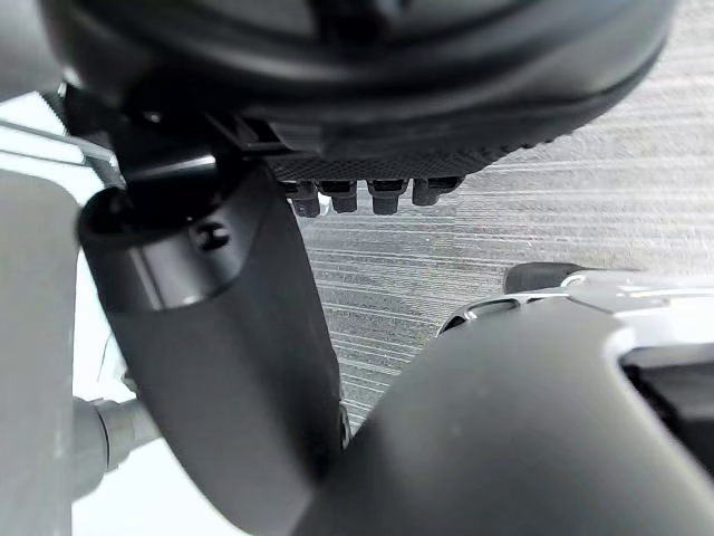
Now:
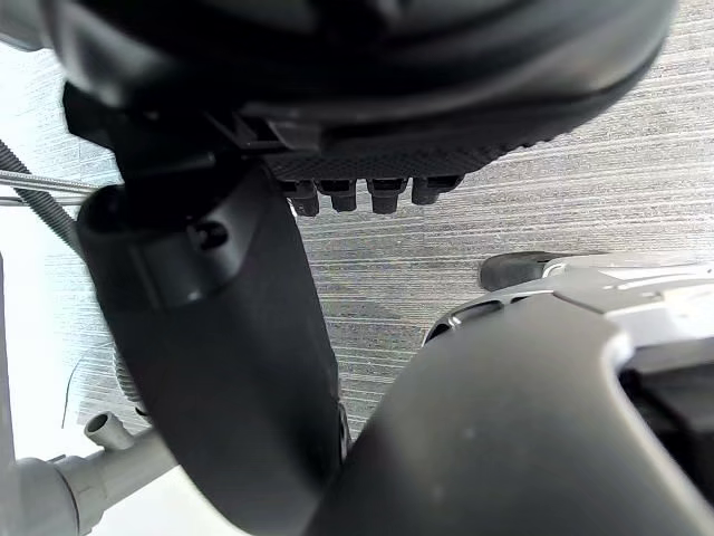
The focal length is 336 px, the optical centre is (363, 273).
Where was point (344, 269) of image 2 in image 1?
[370, 261]
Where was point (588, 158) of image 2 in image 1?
[634, 172]
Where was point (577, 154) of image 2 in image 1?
[623, 169]
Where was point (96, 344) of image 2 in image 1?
hidden
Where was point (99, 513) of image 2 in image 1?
[127, 451]
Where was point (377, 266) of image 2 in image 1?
[403, 261]
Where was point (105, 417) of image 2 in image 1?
hidden
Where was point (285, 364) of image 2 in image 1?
on the gripper
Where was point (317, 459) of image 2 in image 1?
on the gripper
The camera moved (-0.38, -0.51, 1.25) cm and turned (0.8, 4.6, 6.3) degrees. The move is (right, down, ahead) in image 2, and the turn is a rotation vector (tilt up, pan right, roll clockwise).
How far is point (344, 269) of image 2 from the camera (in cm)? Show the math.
Same point in image 1: (370, 261)
Lens distortion: small
Without the rotation = (370, 261) rotated by (-0.8, -4.6, -6.3) degrees = (342, 266)
Disparity in y = 266 - 269 = -3 px, too small to triangulate
Estimated depth: about 65.2 cm
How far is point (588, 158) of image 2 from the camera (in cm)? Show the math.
Same point in image 1: (634, 172)
Lens distortion: small
Without the rotation = (634, 172) rotated by (-0.8, -4.6, -6.3) degrees = (580, 157)
Disparity in x = 580 - 588 = -8 px, too small to triangulate
Estimated depth: about 50.6 cm
